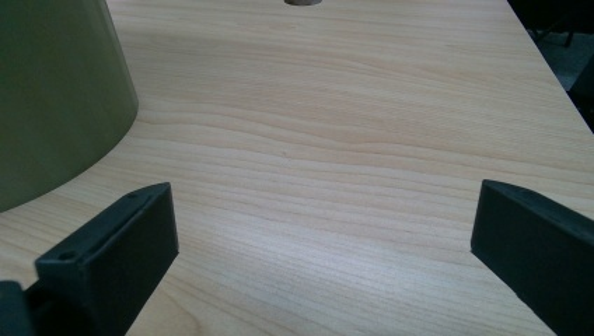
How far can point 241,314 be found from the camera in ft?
0.384

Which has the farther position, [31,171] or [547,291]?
[31,171]

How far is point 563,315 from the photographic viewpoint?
0.211 feet

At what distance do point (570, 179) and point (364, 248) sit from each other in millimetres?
124

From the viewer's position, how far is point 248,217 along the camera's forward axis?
0.491ft

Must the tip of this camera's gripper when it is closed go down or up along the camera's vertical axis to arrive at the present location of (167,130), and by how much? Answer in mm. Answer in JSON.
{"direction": "up", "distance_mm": 31}

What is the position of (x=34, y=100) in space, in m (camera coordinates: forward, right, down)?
(0.142, -0.123, -0.032)

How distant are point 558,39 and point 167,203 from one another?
248.9cm

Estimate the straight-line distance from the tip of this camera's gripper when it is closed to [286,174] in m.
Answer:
0.060

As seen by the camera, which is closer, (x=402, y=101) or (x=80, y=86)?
(x=80, y=86)

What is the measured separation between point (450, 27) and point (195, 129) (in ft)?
0.945

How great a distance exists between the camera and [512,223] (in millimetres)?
76

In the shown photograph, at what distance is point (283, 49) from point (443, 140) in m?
0.172

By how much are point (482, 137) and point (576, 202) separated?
0.189 feet

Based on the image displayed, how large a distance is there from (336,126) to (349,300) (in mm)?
113

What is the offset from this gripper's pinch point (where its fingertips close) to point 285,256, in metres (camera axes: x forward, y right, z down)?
(0.022, -0.014, 0.033)

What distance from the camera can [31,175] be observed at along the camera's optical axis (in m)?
0.153

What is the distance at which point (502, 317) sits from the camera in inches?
4.51

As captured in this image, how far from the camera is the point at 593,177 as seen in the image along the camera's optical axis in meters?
0.165

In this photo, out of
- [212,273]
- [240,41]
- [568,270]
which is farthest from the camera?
[240,41]

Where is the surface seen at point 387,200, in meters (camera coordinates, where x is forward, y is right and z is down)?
(0.156, 0.047, 0.017)

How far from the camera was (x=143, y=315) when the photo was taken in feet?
0.384

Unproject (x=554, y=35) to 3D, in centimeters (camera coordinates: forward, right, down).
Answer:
(185.8, 158.1, -81.3)

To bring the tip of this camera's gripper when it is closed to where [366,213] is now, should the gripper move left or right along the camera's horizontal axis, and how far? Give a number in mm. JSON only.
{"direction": "right", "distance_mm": 26}

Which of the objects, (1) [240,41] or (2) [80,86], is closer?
(2) [80,86]

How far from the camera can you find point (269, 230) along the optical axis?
144mm

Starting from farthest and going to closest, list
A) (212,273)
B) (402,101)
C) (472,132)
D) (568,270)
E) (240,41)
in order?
(240,41), (402,101), (472,132), (212,273), (568,270)
